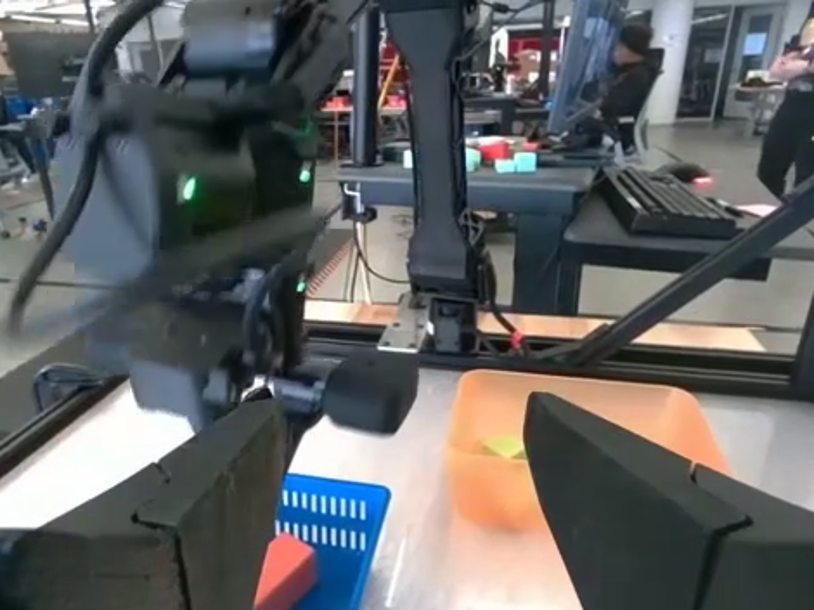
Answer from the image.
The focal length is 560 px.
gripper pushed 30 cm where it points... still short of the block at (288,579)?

no

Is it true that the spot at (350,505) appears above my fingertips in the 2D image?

No.

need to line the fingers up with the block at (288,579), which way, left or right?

I'm going with left.

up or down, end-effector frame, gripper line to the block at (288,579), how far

21.4 cm down relative to the gripper axis.

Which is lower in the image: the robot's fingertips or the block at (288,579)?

In the image, the block at (288,579) appears lower than the robot's fingertips.

